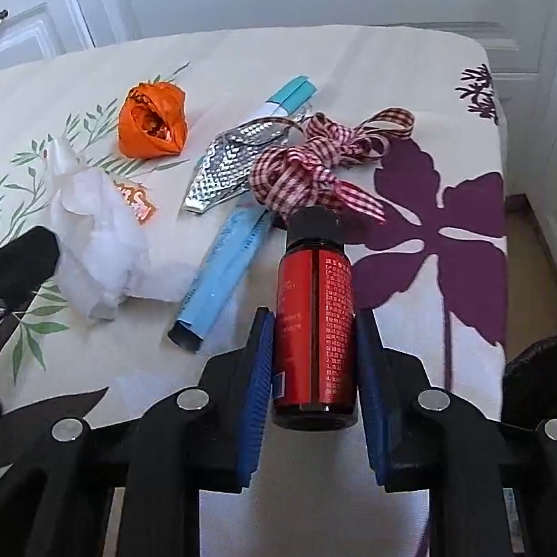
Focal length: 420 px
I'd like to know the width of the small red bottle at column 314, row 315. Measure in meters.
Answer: About 0.022 meters, judging by the image.
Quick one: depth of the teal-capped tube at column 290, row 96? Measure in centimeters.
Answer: Somewhere near 24.3 centimeters.
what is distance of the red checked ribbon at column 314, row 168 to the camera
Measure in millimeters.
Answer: Estimated at 160 millimeters.
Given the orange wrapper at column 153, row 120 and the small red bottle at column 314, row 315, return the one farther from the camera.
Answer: The orange wrapper, by depth.
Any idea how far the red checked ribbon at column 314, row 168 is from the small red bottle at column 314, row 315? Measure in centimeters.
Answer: I'd say 6.7 centimeters.
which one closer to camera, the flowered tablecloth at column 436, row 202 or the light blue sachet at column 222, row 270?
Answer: The light blue sachet is nearer the lens.
